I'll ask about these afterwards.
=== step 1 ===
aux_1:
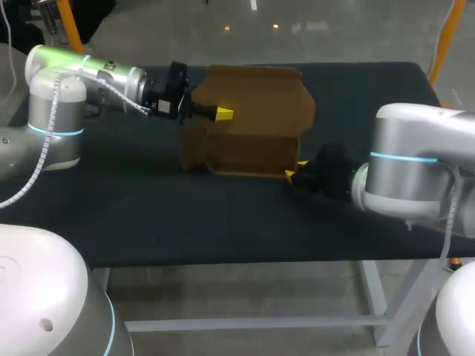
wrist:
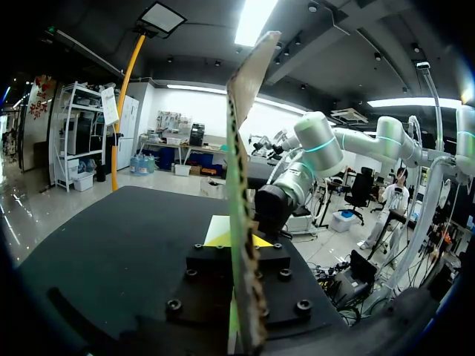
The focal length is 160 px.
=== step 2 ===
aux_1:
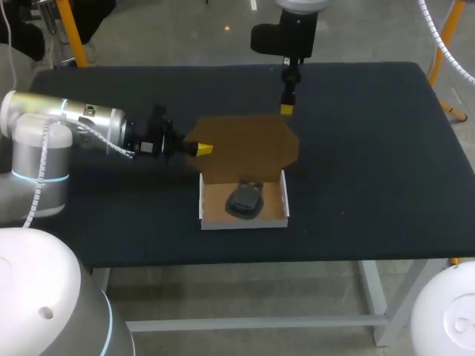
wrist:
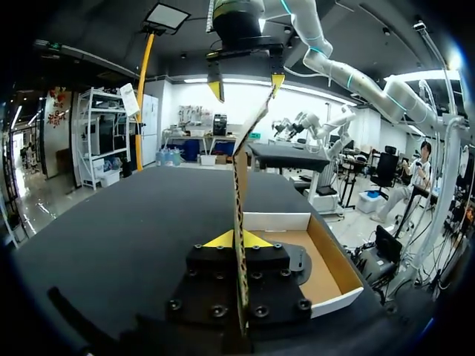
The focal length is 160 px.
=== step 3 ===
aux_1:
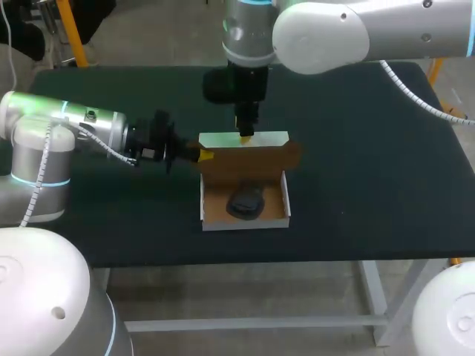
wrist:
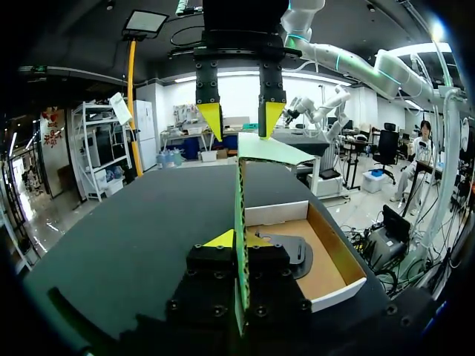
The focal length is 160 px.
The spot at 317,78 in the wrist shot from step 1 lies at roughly 3.35 m from the camera.
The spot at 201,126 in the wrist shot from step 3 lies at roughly 4.46 m from the camera.
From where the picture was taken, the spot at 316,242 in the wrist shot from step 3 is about 0.22 m away.
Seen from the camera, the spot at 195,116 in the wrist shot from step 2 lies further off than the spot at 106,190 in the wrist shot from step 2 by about 4.19 m.
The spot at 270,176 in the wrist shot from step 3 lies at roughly 0.54 m from the camera.
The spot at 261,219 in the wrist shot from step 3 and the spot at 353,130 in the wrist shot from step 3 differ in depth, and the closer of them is the spot at 261,219 in the wrist shot from step 3.
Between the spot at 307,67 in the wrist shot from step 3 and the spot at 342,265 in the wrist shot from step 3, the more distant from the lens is the spot at 307,67 in the wrist shot from step 3.
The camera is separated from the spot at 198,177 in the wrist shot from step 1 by 4.00 m.
